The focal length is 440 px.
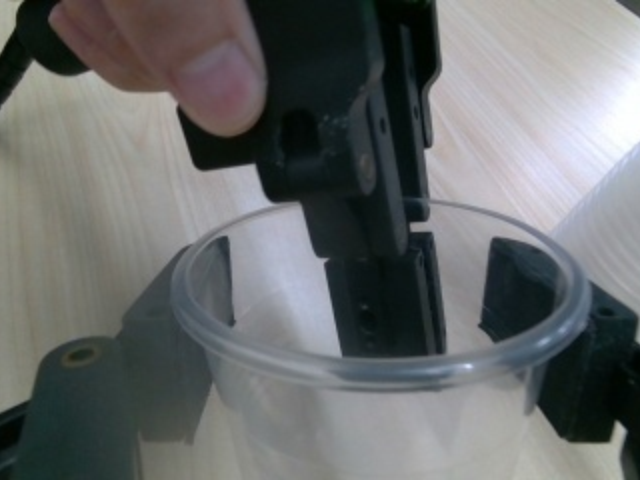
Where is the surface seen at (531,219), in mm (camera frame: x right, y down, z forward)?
(124, -12, 253)

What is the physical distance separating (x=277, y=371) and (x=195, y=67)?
1.98 inches

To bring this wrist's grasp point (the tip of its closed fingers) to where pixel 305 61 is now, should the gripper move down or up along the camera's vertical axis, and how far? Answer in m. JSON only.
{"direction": "up", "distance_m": 0.037}

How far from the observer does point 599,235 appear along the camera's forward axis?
17.2cm

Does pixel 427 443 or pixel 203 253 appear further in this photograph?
pixel 203 253

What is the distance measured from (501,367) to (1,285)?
0.198m

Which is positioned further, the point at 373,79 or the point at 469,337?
the point at 469,337

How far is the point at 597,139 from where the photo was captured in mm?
315

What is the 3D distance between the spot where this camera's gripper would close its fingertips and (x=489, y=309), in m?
0.046

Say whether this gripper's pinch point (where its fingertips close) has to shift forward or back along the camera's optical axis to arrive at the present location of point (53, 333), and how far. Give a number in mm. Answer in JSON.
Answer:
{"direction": "forward", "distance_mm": 61}

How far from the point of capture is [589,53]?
0.395 meters

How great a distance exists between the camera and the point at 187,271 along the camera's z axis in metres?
0.089

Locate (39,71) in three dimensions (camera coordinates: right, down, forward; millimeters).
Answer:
(-170, -103, 262)

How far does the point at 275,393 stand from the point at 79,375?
0.095ft

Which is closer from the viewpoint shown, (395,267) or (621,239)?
(395,267)

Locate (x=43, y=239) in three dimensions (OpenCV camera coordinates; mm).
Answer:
(-126, 0, 197)

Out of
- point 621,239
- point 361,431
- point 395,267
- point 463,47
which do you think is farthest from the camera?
point 463,47

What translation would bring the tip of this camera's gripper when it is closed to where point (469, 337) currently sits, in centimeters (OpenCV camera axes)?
(3.6, 2.3, 2.0)

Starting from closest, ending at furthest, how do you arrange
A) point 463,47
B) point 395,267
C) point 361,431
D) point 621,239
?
1. point 361,431
2. point 395,267
3. point 621,239
4. point 463,47

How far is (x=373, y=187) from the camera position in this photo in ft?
0.270

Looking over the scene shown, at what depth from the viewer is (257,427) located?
79mm

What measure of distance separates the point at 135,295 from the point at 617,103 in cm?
38.5

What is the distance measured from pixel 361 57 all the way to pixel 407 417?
59mm

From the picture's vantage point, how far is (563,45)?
0.396m

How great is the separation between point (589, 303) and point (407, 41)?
0.074 meters

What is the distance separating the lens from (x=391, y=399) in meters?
0.066

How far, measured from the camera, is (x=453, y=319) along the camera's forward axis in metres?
0.140
